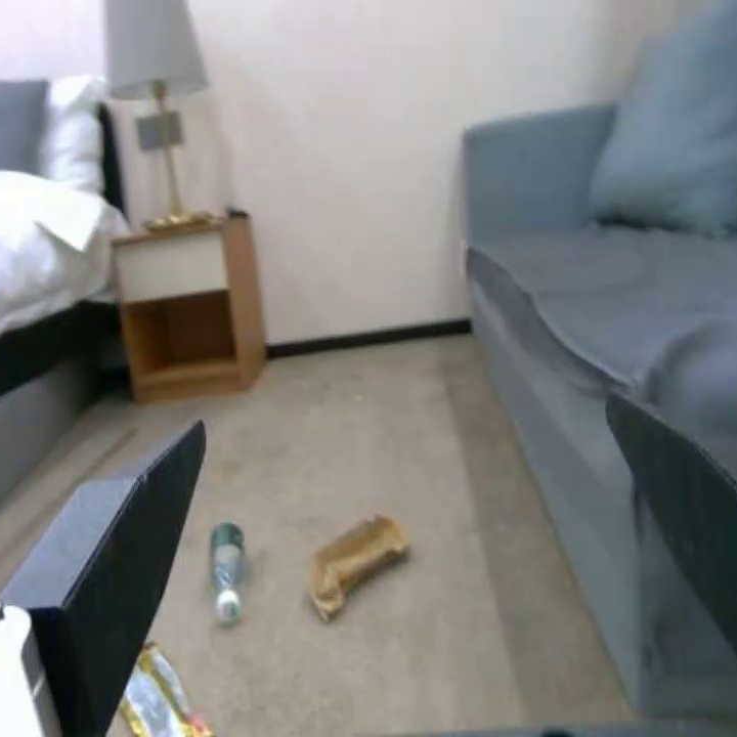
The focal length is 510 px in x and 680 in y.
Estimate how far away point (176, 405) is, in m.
1.694
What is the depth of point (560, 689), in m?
0.585
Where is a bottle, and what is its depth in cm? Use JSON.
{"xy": [225, 538], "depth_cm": 83.3}
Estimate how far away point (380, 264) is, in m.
1.951
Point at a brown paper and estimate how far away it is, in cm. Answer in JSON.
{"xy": [376, 544], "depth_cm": 80.9}
